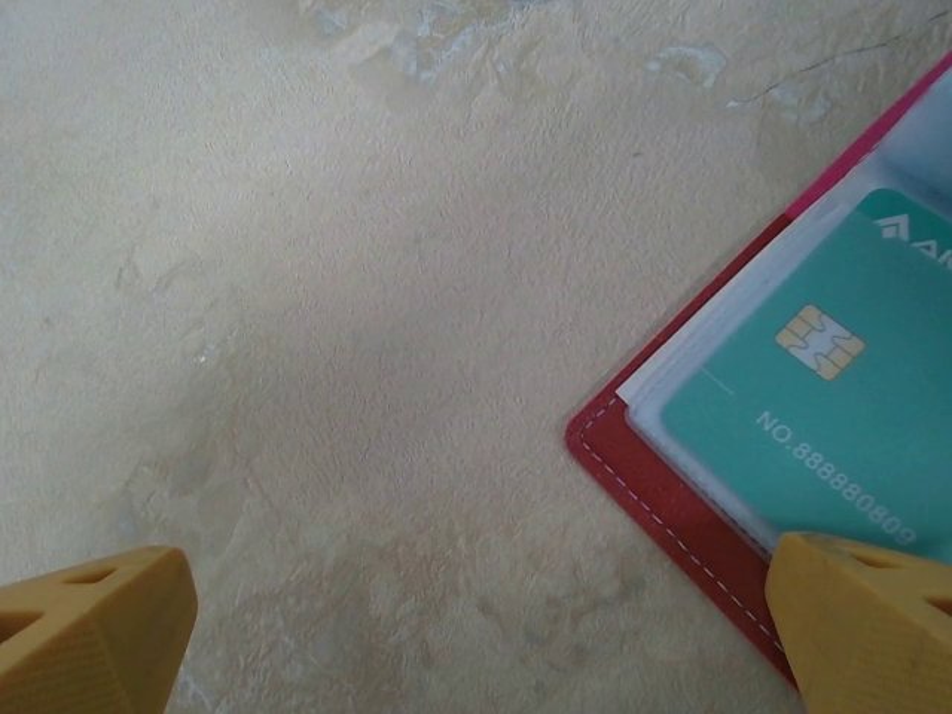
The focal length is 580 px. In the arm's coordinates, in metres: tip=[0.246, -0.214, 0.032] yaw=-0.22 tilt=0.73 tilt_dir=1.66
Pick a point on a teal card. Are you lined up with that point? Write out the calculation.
Teal card: at (818, 409)
Where the gripper would land if it went straight down: (500, 554)
Offset right in the picture ≈ 0.055 m
Offset up in the picture ≈ 0.024 m
Picture right, in the arm's axes = (cos(yaw), sin(yaw)) = (cos(-0.22), sin(-0.22)) = (0.976, -0.218)
Picture up, in the arm's axes = (-sin(yaw), cos(yaw)) = (0.218, 0.976)
Move = offset right · picture right + offset up · picture up = 0.055 · (0.976, -0.218) + 0.024 · (0.218, 0.976) = (0.059, 0.011) m
Goal = tip + move = (0.246, -0.214) + (0.059, 0.011) = (0.305, -0.203) m
Distance to move = √(0.059² + 0.011²) = 0.060 m
Lined up (within 0.02 m)? 0.060 ≥ 0.02, so no
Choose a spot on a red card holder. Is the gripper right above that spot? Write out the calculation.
Red card holder: at (702, 542)
Where the gripper would land if it went straight down: (500, 554)
Offset right in the picture ≈ 0.036 m
Offset up in the picture ≈ 0.003 m
Picture right, in the arm's axes = (cos(yaw), sin(yaw)) = (cos(-0.22), sin(-0.22)) = (0.976, -0.218)
Picture up, in the arm's axes = (-sin(yaw), cos(yaw)) = (0.218, 0.976)
Move = offset right · picture right + offset up · picture up = 0.036 · (0.976, -0.218) + 0.003 · (0.218, 0.976) = (0.036, -0.005) m
Goal = tip + move = (0.246, -0.214) + (0.036, -0.005) = (0.282, -0.219) m
Distance to move = √(0.036² + (-0.005)²) = 0.036 m
Lined up (within 0.02 m)? 0.036 ≥ 0.02, so no
